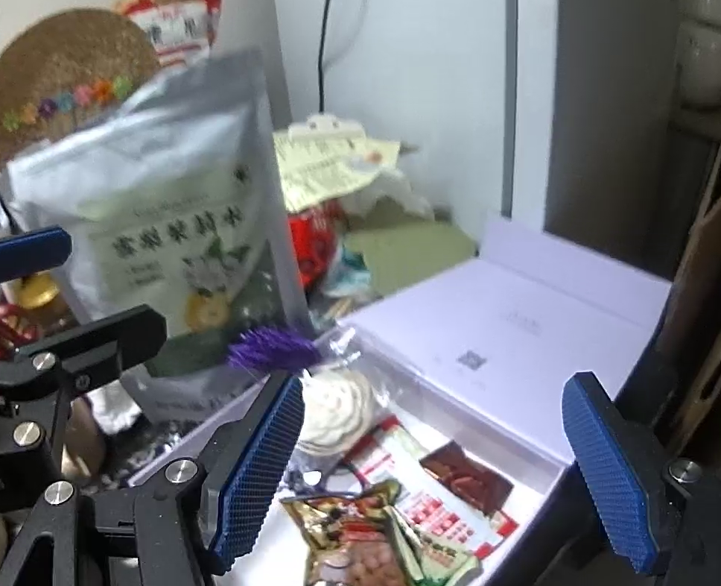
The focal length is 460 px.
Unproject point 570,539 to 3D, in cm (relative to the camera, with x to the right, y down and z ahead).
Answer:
(14.4, 18.4, 27.4)

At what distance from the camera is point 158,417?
401mm

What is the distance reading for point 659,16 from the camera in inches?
18.13

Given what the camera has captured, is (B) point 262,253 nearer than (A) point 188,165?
No

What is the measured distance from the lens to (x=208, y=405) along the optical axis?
0.388 metres

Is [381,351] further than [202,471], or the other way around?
[381,351]

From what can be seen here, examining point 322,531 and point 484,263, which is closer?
point 322,531

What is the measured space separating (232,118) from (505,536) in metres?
0.337

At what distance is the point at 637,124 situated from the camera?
0.533 m

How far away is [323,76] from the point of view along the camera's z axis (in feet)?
2.051

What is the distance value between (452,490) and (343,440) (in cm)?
8.6

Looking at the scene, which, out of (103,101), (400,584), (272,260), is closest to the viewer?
(400,584)

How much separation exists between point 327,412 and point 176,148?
21.2cm

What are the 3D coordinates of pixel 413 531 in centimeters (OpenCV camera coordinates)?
(2.9, 15.8, 27.2)

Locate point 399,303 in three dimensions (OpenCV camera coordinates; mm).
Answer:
(36, 10, 422)

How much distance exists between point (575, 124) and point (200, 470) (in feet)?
1.497

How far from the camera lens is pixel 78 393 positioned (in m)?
0.111

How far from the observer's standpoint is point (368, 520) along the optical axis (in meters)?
0.274

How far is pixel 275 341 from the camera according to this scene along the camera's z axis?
365 mm

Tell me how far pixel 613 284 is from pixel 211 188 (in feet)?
1.238

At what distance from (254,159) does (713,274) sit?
515mm

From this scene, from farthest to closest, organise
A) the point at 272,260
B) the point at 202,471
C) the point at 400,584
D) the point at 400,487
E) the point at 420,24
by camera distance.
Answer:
1. the point at 420,24
2. the point at 272,260
3. the point at 400,487
4. the point at 400,584
5. the point at 202,471

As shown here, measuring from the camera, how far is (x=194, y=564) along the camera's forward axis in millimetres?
62
